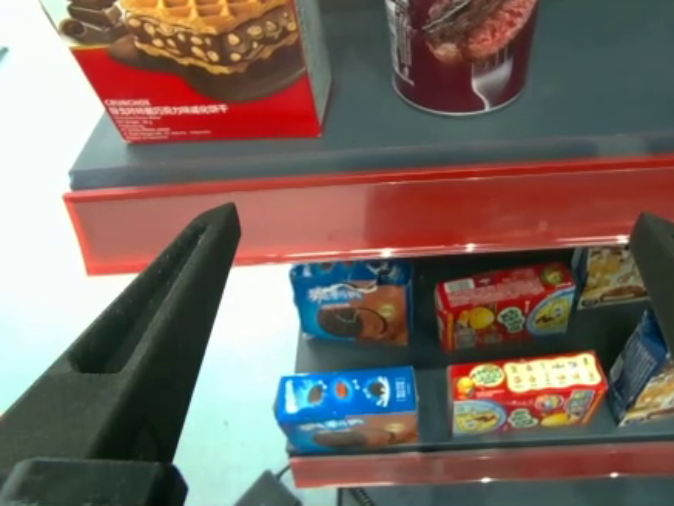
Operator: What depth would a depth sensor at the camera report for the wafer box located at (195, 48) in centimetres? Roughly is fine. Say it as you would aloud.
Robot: Nineteen centimetres.
